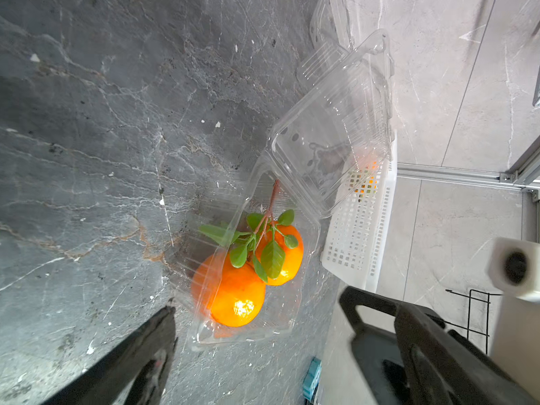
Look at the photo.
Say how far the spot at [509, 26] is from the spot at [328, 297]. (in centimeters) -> About 60.3 centimeters, straight-line.
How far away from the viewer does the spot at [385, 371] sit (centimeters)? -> The camera is 11.4 centimeters from the spot at [385, 371].
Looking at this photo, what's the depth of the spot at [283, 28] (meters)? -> It's about 0.258 meters away.
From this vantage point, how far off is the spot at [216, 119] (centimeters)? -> Approximately 20.1 centimeters.
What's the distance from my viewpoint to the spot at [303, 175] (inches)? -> The spot at [303, 175] sits about 14.3 inches away.
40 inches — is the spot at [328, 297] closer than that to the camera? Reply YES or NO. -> YES
